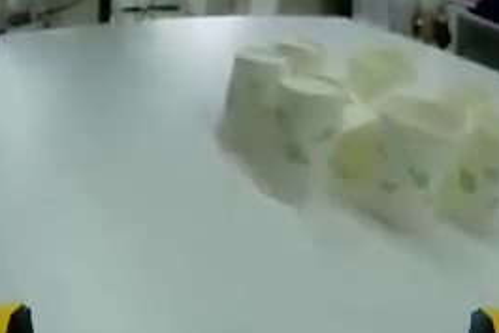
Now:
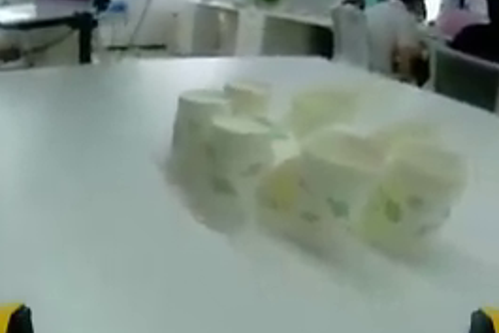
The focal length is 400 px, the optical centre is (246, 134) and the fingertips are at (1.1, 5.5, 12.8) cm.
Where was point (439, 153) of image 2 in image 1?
out of view
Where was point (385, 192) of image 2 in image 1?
[461, 162]
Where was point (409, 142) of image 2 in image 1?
[482, 108]
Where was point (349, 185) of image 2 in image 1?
[428, 153]
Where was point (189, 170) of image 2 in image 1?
[247, 135]
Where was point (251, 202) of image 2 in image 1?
[322, 170]
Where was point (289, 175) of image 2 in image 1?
[363, 141]
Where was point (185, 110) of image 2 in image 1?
[243, 69]
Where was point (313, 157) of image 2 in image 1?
[392, 121]
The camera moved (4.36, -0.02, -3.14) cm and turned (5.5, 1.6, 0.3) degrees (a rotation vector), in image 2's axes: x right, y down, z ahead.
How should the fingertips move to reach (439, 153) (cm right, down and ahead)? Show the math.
Match in image 1: out of view, so can't triangulate
Depth by eye ~ 32.4 cm
Right of the camera ~ 17.1 cm
Down from the camera ~ 1.7 cm
From the fingertips = (right, down, depth) - fingertips = (17.1, 1.7, 32.4) - (1.1, 5.5, 12.8) = (16.0, -3.8, 19.6) cm
Between the fingers? no
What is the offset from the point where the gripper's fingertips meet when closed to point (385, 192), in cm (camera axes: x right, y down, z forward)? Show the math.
Match in image 1: (461, 162)
Lens distortion: too large to triangulate
Depth by eye ~ 31.1 cm
Right of the camera ~ 11.4 cm
Down from the camera ~ 4.8 cm
From the fingertips = (right, down, depth) - fingertips = (11.4, 4.8, 31.1) - (1.1, 5.5, 12.8) = (10.3, -0.7, 18.3) cm
Between the fingers? no
